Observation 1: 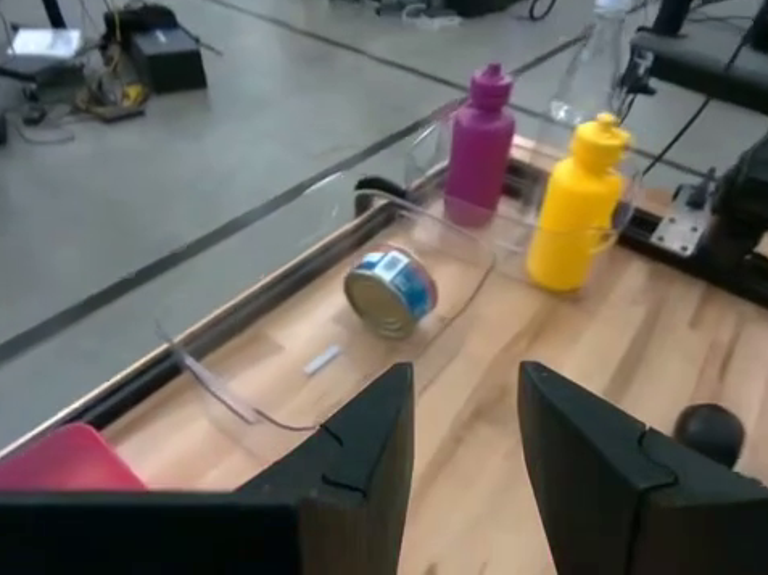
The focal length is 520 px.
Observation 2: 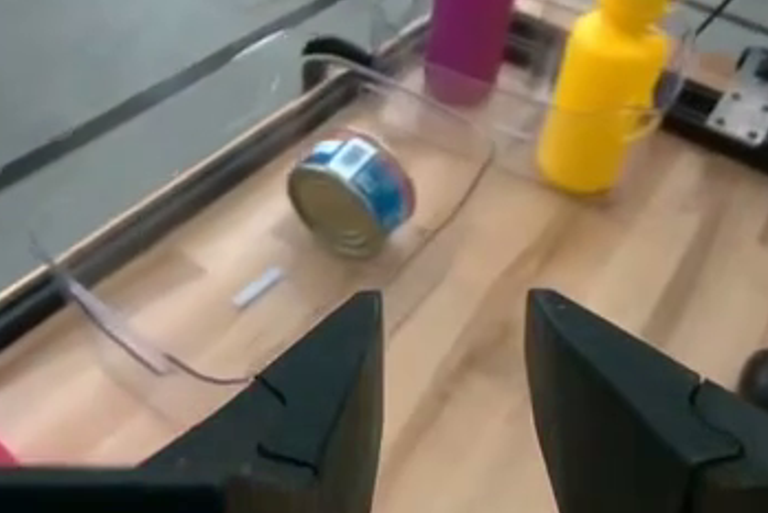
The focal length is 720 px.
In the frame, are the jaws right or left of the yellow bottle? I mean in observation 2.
left
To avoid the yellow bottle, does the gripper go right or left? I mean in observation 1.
left
